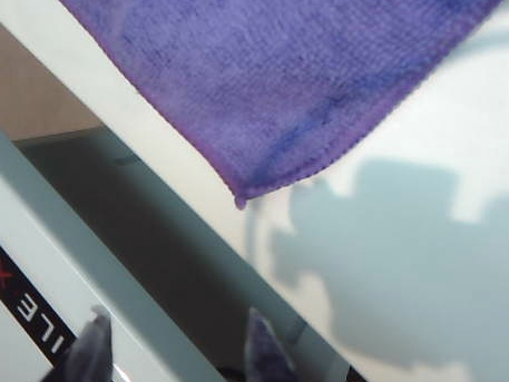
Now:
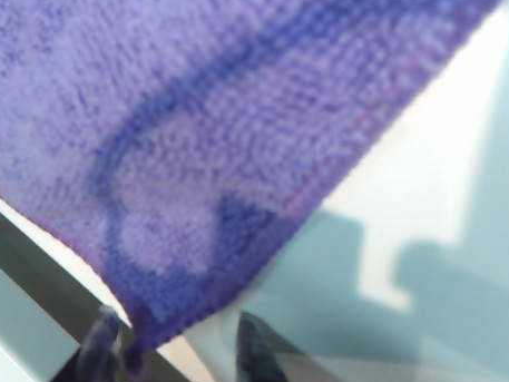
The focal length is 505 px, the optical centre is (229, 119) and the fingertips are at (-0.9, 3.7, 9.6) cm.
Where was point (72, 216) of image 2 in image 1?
[209, 121]
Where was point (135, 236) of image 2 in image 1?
[252, 139]
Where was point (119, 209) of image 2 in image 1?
[247, 117]
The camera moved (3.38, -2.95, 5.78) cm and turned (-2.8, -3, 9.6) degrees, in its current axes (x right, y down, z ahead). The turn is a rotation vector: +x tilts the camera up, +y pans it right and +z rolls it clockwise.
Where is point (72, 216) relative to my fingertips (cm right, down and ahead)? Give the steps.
Same point in image 1: (209, 121)
Lens distortion: small
Corrected for the turn = (209, 121) rotated by (2.8, 3, -9.6) degrees = (234, 98)
Parallax in x = 234 - 72 = 162 px
Pixels from centre = 234 - 229 = 5 px
Depth = (focal length · move right - pixels from centre · move ahead) / parallax = (505 · 3.38 - 5 · 5.78) / 162 = (1706.9 - 28.9) / 162 = 1678 / 162 = 10.4 cm
Right of the camera = (x - centre x) · depth / focal length = (72 - 229) · 10.4 / 505 = -3.2 cm
Down from the camera = (y - centre y) · depth / focal length = (216 - 119) · 10.4 / 505 = 2.0 cm
From the fingertips = (right, down, depth) - fingertips = (-3.2, 2.0, 10.4) - (-0.9, 3.7, 9.6) = (-2.3, -1.7, 0.8) cm
If I closed now, would that point be between the fingertips? no
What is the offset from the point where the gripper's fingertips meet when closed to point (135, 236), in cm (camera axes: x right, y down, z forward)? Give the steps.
Same point in image 1: (252, 139)
Lens distortion: small
Corrected for the turn = (252, 139) rotated by (2.8, 3, -9.6) degrees = (279, 108)
Parallax in x = 279 - 135 = 144 px
Pixels from centre = 279 - 229 = 50 px
Depth = (focal length · move right - pixels from centre · move ahead) / parallax = (505 · 3.38 - 50 · 5.78) / 144 = (1706.9 - 289) / 144 = 1417.9 / 144 = 9.8 cm
Right of the camera = (x - centre x) · depth / focal length = (135 - 229) · 9.8 / 505 = -1.8 cm
Down from the camera = (y - centre y) · depth / focal length = (236 - 119) · 9.8 / 505 = 2.3 cm
From the fingertips = (right, down, depth) - fingertips = (-1.8, 2.3, 9.8) - (-0.9, 3.7, 9.6) = (-0.9, -1.4, 0.2) cm
If I closed now, would that point be between the fingertips? maybe
